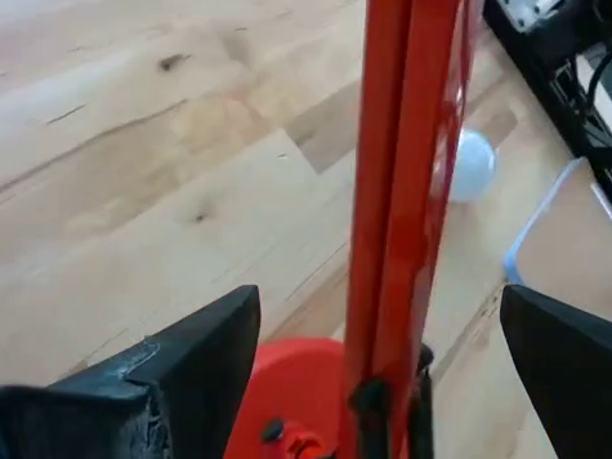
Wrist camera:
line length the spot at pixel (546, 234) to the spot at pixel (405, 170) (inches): 15.6
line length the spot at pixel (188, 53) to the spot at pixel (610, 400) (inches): 11.4
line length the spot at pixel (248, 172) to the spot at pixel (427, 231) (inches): 7.9
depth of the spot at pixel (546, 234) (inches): 16.1
